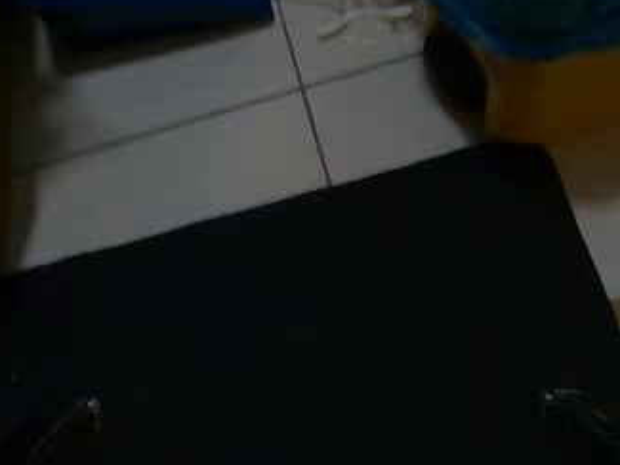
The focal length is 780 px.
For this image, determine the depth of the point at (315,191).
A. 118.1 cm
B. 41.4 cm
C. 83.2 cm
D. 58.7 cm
C
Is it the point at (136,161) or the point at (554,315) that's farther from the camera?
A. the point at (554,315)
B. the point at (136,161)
B
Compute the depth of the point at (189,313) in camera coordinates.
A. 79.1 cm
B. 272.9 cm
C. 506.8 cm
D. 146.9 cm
A
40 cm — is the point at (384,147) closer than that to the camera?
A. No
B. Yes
A
